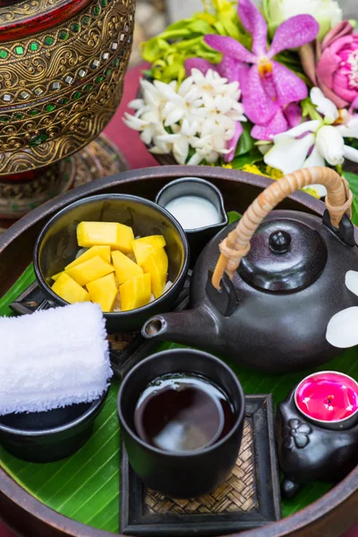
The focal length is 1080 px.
what depth is the teapot lid near x=284, y=256 at
(Unit: millimeters)
Answer:
roughly 691 millimeters
Ranking the black bowl near x=121, y=212 and the square wooden coaster near x=220, y=504 by distance from the camera, which comes out farther?
Answer:
the black bowl
What distance is there between the square wooden coaster near x=220, y=504 and the black bowl near x=121, y=212 (millimeters)?
Answer:
roughly 229 millimeters
Relative to the camera, is the yellow mango cube near x=106, y=235 nearer than the rattan teapot handle near x=269, y=201? (yes/no)
Answer:
no
What distance separates pixel x=345, y=288 from the camera (millimeters)?
Answer:
roughly 709 millimeters
What's the distance between the yellow mango cube near x=106, y=235 and the teapot lid near x=284, y=256 (millimeters)?
Answer:
roughly 141 millimeters
does pixel x=344, y=283 exceed 500 millimeters in distance from the camera
(yes/no)
Answer:
yes
From the camera, how far is pixel x=87, y=311 (millimeters)?
Answer:
roughly 695 millimeters
